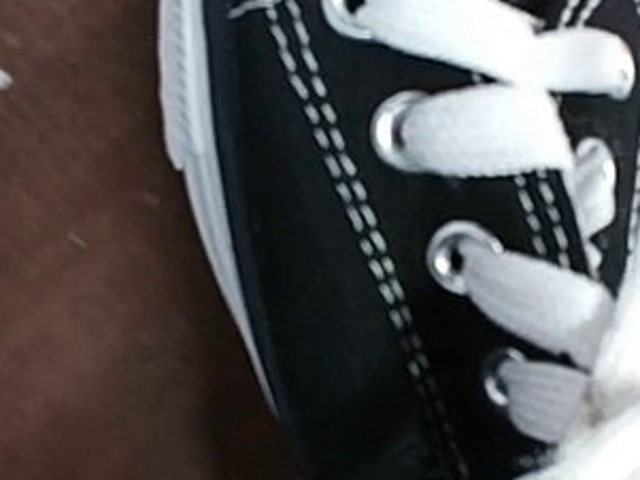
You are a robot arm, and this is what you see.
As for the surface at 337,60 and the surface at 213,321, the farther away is the surface at 213,321.
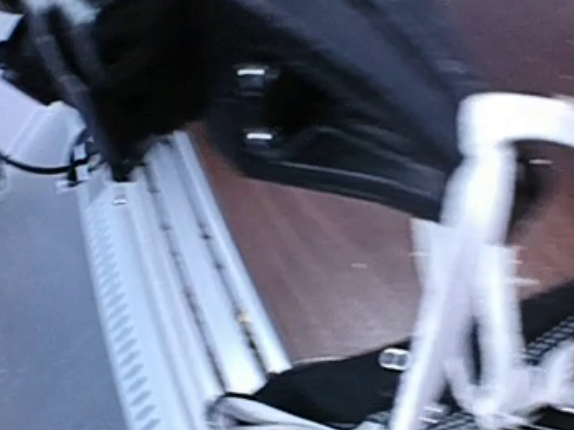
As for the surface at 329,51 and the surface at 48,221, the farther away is the surface at 48,221.
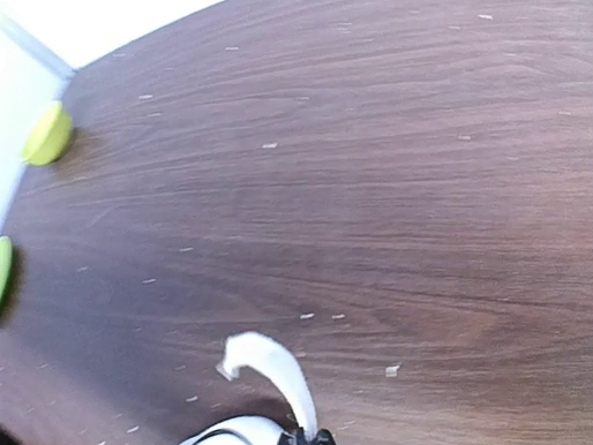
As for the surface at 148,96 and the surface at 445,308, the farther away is the surface at 148,96.
